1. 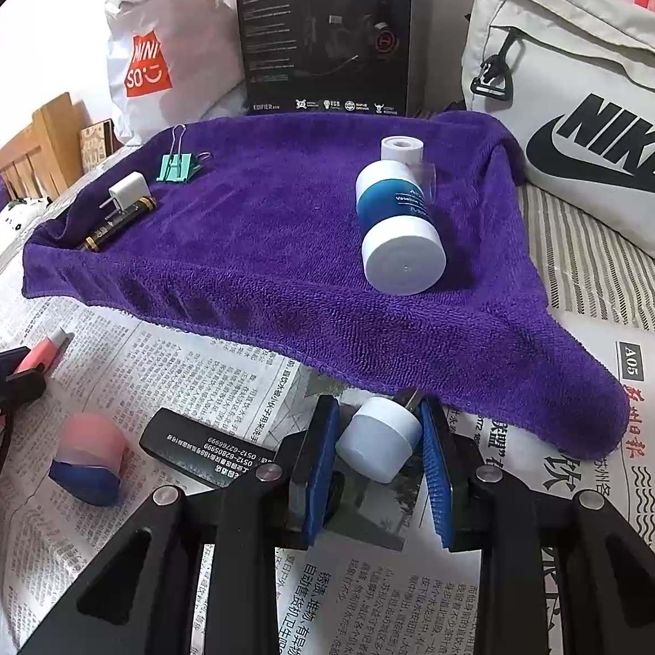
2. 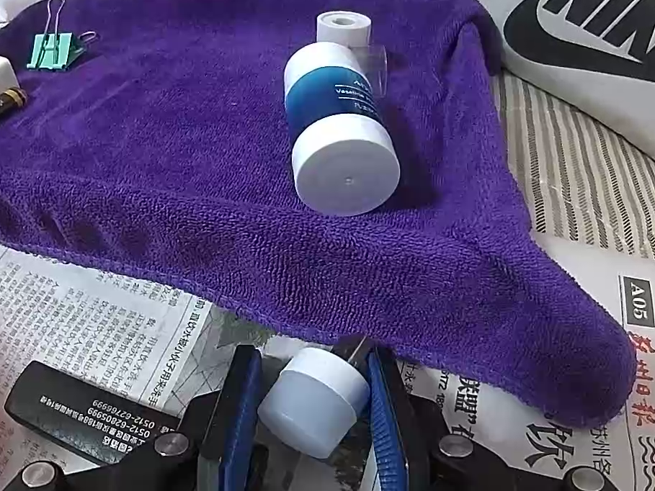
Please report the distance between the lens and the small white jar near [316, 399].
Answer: 10.3 cm
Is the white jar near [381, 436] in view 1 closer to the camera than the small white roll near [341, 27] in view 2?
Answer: yes
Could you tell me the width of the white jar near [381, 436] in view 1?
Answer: 2.3 cm
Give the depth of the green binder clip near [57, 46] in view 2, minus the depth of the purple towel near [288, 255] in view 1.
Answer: 6.3 cm
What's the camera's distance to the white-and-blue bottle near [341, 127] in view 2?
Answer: 13.8 cm
